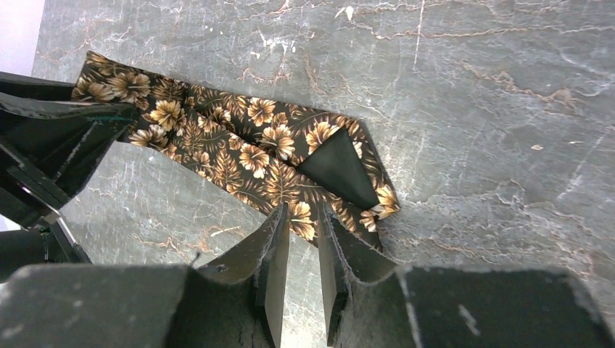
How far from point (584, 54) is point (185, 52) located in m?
0.267

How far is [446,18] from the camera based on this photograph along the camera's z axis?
0.506ft

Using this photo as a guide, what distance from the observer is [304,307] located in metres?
0.197

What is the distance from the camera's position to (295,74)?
0.205 metres

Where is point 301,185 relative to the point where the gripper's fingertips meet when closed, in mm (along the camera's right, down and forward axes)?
(-1, -10, 38)

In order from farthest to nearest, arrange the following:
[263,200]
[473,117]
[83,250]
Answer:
[83,250] → [263,200] → [473,117]

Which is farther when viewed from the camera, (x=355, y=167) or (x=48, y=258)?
(x=48, y=258)

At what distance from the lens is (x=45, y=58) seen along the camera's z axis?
1.492ft

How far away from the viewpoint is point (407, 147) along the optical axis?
0.536 feet

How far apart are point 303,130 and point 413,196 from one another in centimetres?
7.5

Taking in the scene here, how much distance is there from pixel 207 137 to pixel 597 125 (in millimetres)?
219

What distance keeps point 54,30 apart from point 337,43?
0.466 metres

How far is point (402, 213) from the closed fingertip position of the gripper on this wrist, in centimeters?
5.4

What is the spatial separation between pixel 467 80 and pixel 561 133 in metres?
0.045

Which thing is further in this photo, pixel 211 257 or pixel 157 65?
pixel 157 65

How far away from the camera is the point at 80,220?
37.9 centimetres

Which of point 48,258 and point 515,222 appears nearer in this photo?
point 515,222

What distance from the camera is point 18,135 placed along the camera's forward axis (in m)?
0.163

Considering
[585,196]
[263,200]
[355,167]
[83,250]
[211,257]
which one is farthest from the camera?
[83,250]

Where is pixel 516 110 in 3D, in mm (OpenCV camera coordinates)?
(93, -29, 138)

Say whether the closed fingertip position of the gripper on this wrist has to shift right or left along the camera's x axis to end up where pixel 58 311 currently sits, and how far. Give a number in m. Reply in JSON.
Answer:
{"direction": "left", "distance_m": 0.023}

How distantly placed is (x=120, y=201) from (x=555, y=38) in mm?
367

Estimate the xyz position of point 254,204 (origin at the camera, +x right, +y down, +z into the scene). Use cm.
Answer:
(-3.4, 1.9, 20.9)

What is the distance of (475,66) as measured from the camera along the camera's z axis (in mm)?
147

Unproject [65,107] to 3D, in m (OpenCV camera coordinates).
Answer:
(-0.139, -0.039, 0.179)

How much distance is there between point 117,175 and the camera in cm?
33.2

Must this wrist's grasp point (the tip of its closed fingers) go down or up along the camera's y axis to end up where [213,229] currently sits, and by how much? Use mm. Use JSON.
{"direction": "down", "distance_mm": 26}
